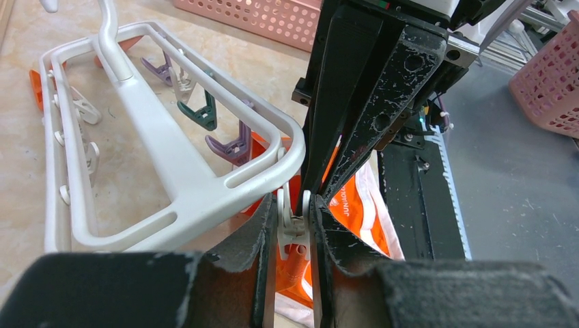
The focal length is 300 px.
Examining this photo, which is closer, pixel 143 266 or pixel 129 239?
pixel 143 266

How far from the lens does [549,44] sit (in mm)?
616

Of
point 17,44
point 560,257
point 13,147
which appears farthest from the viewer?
point 560,257

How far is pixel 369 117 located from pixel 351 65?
0.03 metres

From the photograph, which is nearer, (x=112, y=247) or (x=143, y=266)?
(x=143, y=266)

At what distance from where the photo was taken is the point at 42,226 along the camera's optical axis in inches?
10.56

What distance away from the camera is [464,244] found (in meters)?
0.41

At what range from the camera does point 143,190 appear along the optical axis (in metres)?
0.32

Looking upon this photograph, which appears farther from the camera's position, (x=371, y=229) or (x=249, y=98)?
(x=371, y=229)

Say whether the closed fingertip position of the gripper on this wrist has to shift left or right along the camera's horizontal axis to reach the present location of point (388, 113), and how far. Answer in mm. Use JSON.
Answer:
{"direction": "right", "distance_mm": 48}

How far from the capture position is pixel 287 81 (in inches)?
18.86

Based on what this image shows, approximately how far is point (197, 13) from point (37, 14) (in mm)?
214

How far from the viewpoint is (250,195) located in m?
0.14

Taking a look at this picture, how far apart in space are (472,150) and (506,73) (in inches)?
14.67

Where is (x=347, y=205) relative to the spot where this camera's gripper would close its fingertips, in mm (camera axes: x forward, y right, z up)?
(221, 66, -33)

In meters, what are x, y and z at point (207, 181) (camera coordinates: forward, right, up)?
(0.146, -0.043, -0.009)

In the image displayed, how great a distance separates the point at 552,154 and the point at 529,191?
0.17 m

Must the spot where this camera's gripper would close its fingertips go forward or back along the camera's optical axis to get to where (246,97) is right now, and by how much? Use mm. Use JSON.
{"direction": "forward", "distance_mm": 54}

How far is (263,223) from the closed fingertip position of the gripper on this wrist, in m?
0.04

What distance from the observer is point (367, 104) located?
15.1 cm

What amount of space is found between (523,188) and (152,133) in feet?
1.98

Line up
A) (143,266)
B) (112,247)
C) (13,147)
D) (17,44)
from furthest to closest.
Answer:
(17,44) → (13,147) → (112,247) → (143,266)

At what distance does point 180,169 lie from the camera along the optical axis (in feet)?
0.51

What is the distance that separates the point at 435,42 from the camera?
5.08 inches

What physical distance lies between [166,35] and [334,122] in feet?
0.83

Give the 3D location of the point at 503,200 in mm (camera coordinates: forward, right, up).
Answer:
(486, 348, -61)

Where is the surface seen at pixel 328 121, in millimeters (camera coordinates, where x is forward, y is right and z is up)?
(158, 18, 22)
